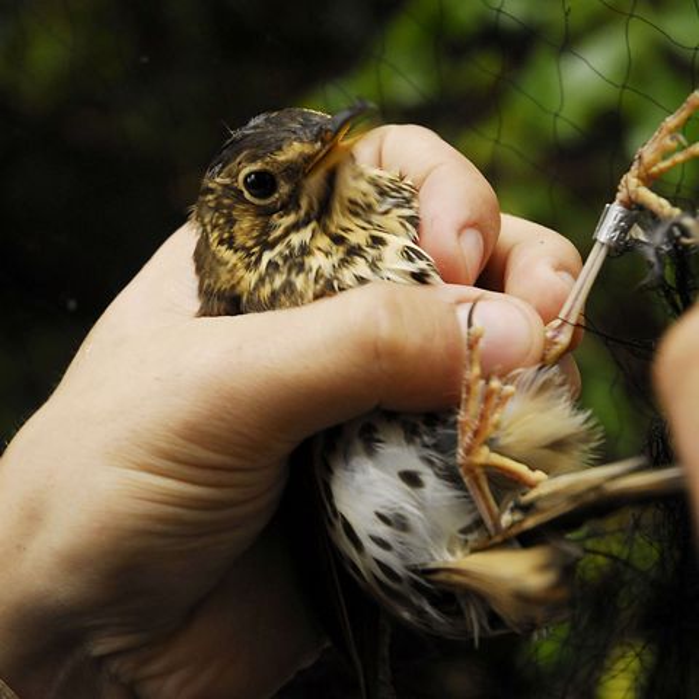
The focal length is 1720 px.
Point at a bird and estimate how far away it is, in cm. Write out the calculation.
Pixel: (383, 460)
Edges: (248, 124), (540, 622)
Size in the image = sqrt((540 - 248)**2 + (622 - 124)**2) = 577 px
Real size ~ 11.0 cm
Distance = focal length * real size / size in the image = 1720 * 11.0 / 577 = 32.8 cm
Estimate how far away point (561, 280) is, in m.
0.354
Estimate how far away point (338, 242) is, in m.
0.344
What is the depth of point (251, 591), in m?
0.369
